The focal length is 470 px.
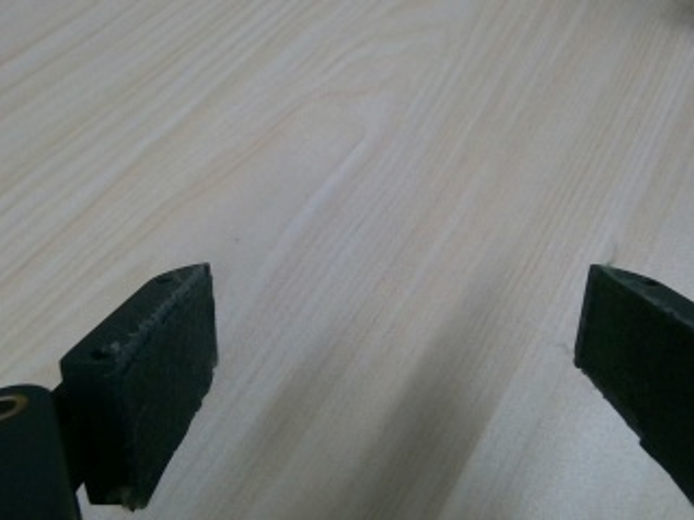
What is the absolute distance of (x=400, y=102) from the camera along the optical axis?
0.179 meters

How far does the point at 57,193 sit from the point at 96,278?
0.122 ft

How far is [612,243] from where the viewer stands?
15.3 centimetres

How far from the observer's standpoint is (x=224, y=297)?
14.3 cm

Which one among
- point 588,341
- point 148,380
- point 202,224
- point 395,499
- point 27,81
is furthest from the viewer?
point 27,81

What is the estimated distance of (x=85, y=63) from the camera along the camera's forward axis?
188 millimetres

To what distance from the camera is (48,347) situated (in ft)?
0.446

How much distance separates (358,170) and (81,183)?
0.095 metres

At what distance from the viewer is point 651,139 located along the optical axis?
17.3 centimetres

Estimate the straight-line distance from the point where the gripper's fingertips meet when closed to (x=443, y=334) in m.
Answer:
0.034

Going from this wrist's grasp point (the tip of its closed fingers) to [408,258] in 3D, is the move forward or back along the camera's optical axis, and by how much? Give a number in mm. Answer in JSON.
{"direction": "forward", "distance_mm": 36}

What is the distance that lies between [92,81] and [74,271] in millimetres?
83

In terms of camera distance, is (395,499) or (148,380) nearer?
(148,380)

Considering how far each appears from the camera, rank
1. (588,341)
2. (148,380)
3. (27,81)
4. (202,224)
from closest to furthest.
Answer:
(148,380) → (588,341) → (202,224) → (27,81)

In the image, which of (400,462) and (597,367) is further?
(400,462)

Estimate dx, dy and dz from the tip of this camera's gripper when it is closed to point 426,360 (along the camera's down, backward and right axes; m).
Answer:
(0.022, -0.022, 0.011)

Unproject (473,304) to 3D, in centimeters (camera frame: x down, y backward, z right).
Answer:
(1.4, -14.3, 3.9)

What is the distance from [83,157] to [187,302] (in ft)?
0.373

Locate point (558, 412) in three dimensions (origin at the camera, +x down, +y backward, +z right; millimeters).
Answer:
(42, -129, 59)

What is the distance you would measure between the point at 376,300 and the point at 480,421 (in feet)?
0.148

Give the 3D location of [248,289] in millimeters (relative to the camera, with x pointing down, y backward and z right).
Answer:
(9, -145, -30)

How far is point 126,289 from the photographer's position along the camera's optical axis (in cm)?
14.4

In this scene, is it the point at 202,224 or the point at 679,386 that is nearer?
the point at 679,386

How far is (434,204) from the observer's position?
0.159 m

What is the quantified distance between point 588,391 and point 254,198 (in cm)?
11.9

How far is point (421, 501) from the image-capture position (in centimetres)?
11.9

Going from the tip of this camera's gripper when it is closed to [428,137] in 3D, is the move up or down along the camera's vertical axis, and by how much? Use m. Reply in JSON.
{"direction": "up", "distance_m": 0.052}
